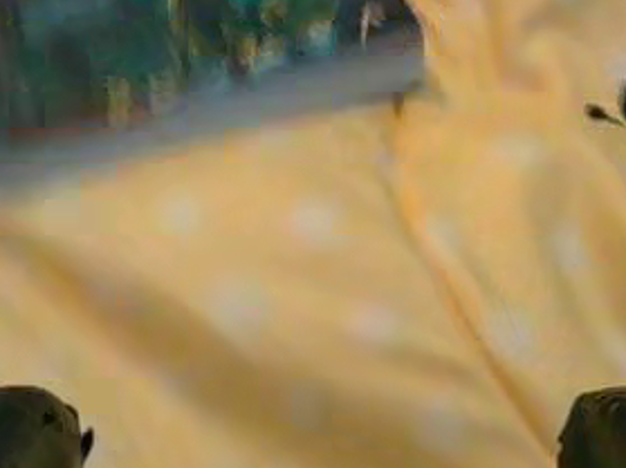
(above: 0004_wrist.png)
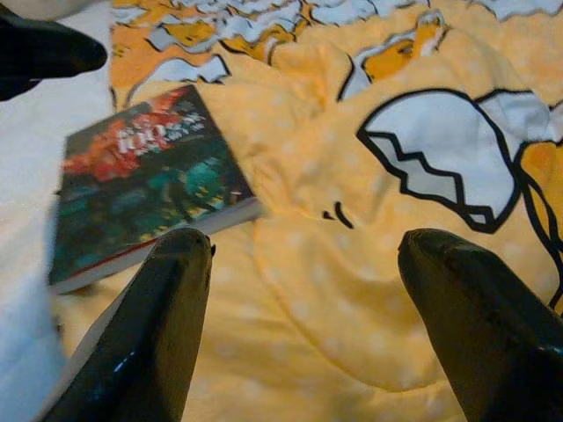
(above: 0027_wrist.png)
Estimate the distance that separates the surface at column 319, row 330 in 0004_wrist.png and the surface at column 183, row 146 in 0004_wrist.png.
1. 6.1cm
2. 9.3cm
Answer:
1.
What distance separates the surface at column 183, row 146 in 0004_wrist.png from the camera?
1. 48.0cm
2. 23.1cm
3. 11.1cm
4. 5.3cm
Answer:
2.
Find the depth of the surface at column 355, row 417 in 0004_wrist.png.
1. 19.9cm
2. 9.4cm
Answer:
1.
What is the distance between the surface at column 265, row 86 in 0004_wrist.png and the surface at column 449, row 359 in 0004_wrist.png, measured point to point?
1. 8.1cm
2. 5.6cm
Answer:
1.
